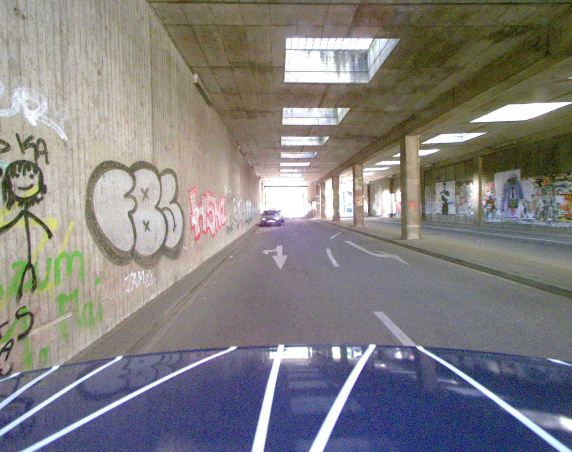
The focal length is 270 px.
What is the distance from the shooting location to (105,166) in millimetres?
3233

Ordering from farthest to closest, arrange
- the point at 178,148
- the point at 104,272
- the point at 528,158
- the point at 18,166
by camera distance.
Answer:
the point at 528,158, the point at 178,148, the point at 104,272, the point at 18,166

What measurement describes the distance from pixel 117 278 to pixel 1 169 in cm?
188

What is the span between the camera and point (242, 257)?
30.4 feet

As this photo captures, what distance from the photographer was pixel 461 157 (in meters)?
19.2

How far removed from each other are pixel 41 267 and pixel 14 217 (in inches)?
19.8

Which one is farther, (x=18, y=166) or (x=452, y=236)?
(x=452, y=236)

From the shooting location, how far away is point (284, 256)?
9.33 m

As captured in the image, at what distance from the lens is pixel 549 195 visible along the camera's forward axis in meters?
13.5

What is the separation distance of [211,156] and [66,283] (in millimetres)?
6494

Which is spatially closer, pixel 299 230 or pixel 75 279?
pixel 75 279

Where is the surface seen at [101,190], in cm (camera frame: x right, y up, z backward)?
(-223, 43, -317)

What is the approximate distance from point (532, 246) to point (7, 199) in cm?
1376

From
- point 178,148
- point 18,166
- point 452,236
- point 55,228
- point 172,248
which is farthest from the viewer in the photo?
point 452,236

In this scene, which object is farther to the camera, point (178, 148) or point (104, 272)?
point (178, 148)

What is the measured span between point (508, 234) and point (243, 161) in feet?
49.5

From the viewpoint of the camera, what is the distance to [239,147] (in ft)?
47.1

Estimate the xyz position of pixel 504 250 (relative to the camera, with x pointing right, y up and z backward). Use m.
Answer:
(7.20, -0.80, -9.13)

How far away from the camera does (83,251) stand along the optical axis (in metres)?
2.90

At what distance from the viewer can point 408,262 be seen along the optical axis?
7717 mm

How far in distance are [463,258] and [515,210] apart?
454 inches

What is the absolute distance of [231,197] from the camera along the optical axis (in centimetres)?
1193

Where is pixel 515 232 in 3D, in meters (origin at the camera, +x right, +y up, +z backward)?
(11.94, -0.30, -14.39)
